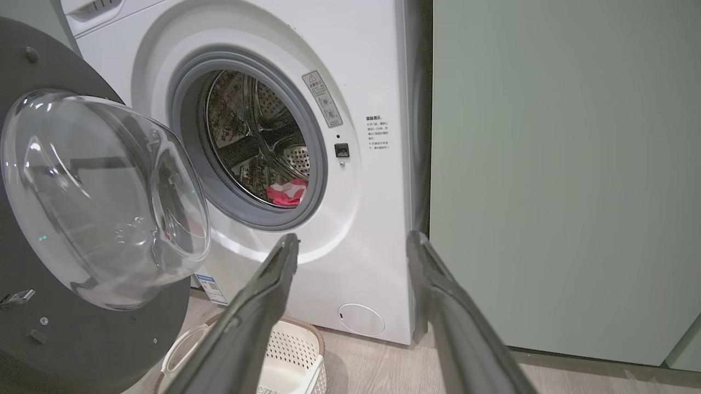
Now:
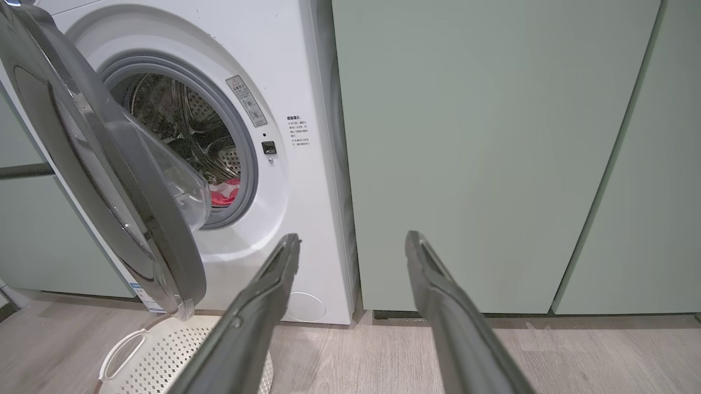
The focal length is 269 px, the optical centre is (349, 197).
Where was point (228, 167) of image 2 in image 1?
[291, 166]
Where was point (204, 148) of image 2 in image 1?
[270, 146]
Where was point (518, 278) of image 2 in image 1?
[629, 323]
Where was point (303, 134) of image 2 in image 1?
[383, 136]
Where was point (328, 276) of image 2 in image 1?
[393, 292]
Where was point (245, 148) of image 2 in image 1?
[316, 149]
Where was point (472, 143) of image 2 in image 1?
[596, 155]
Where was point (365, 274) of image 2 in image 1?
hidden
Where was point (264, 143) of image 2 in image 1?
[336, 145]
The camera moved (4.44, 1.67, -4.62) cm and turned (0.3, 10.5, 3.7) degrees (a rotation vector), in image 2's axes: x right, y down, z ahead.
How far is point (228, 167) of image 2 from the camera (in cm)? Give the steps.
Match in image 1: (291, 166)
Lens distortion: small
Corrected for the turn = (291, 166) rotated by (-0.3, -10.5, -3.7) degrees = (235, 171)
Disparity in x = 235 − 228 = 7 px, too small to triangulate
Depth by eye ≈ 86.1 cm
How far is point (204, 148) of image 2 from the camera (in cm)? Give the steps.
Match in image 1: (270, 146)
Lens distortion: small
Corrected for the turn = (270, 146) rotated by (-0.3, -10.5, -3.7) degrees = (209, 151)
Disparity in x = 209 − 204 = 5 px, too small to triangulate
Depth by eye ≈ 83.0 cm
